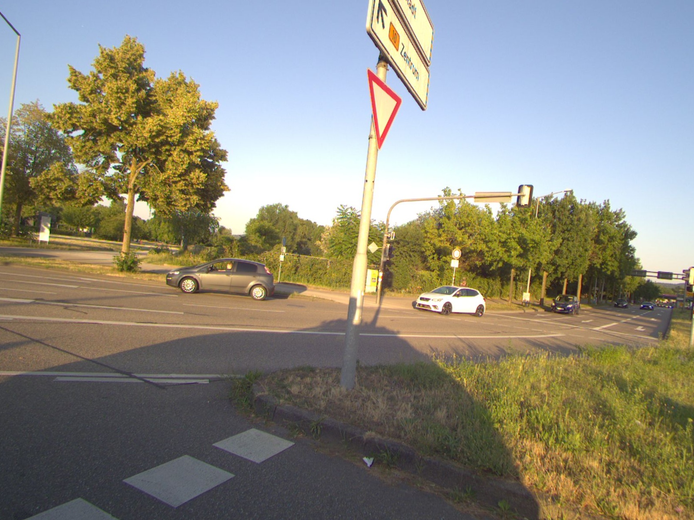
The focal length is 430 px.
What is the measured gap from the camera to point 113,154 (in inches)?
882

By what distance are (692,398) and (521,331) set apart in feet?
33.9

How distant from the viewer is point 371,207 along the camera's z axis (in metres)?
4.84

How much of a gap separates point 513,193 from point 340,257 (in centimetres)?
1665

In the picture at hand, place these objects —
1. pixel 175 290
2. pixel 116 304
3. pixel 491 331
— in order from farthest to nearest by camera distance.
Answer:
pixel 175 290 > pixel 491 331 > pixel 116 304

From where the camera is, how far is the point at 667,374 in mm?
7829

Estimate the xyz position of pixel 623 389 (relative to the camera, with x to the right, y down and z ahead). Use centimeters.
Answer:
(410, 184, 605)

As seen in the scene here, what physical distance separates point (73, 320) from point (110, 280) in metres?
11.3

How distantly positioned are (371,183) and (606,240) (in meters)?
55.8

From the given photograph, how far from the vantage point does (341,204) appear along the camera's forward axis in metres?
33.2

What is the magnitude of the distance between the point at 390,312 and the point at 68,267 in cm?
1463

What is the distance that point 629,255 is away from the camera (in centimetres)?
5449

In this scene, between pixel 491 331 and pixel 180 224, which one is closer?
pixel 491 331

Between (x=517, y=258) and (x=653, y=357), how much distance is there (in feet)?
78.3

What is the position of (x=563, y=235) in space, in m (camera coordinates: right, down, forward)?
(20.13, -2.16, 38.63)

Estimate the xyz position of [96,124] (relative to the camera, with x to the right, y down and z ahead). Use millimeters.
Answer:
(-10232, -5337, 18391)

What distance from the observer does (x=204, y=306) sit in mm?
13044

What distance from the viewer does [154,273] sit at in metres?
23.1

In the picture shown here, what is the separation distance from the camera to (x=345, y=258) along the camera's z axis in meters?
32.5

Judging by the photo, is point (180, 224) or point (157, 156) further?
point (180, 224)

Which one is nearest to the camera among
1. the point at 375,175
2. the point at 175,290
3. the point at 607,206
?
the point at 375,175

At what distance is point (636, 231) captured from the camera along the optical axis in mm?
52471

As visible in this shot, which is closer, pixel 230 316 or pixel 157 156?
pixel 230 316
